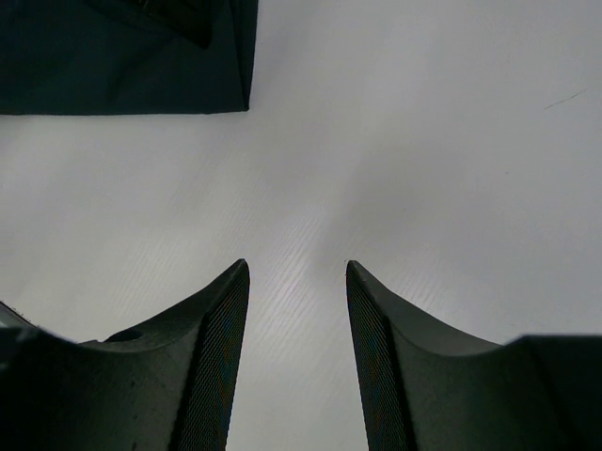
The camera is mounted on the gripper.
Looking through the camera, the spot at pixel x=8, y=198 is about 14.7 inches away.
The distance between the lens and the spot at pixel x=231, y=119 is 13.6 inches.
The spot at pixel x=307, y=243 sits 13.2 inches from the camera.
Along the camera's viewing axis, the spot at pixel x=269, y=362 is 13.3 inches out.
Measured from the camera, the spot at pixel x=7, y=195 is 14.7 inches away.
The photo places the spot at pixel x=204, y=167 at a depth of 13.7 inches.
